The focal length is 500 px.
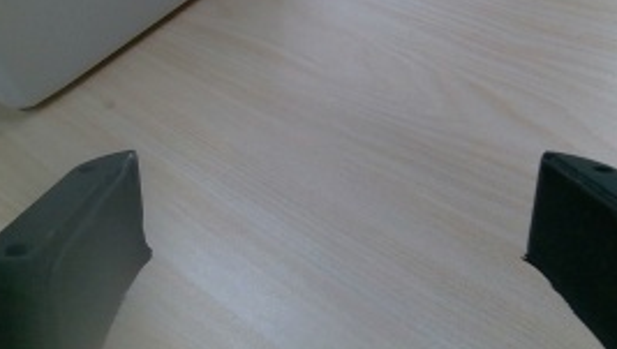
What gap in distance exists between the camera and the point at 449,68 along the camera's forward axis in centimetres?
24.7

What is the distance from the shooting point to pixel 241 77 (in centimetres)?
25.2

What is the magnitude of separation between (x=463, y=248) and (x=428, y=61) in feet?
0.34

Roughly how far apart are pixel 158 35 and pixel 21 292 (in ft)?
0.78

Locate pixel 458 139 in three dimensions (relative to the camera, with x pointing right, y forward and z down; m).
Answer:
(0.065, 0.221, -0.015)

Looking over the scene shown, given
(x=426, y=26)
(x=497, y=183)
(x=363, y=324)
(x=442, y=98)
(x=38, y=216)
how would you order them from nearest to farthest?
(x=38, y=216)
(x=363, y=324)
(x=497, y=183)
(x=442, y=98)
(x=426, y=26)

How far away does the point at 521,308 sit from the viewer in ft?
0.58

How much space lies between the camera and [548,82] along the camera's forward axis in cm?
23.8

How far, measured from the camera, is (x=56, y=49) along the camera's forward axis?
233 mm

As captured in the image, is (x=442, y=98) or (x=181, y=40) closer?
(x=442, y=98)

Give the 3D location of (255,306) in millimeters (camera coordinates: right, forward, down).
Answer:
(-19, 181, 47)

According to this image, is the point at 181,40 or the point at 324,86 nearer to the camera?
the point at 324,86

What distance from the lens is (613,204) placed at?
81 mm

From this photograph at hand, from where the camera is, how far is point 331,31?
269mm

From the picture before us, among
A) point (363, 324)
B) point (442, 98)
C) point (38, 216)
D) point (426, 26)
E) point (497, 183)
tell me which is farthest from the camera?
point (426, 26)

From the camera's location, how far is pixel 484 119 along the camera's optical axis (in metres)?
0.23

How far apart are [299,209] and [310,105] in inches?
2.28

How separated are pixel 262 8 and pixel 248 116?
0.09 meters

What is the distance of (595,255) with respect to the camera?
0.09 m

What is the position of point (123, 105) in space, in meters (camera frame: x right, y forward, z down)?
(-0.092, 0.244, -0.035)

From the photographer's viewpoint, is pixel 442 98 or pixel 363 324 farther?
pixel 442 98

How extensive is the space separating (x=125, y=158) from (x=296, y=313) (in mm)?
105

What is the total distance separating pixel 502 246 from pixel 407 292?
0.134 ft
